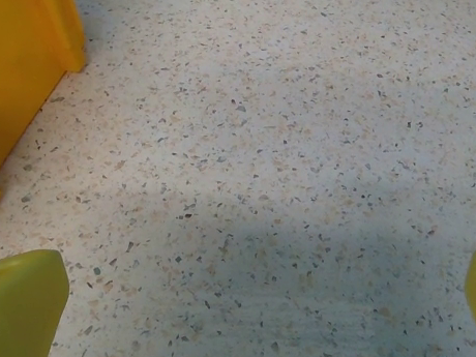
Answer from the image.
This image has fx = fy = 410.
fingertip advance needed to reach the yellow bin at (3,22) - 0.10 m
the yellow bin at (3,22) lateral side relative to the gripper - left
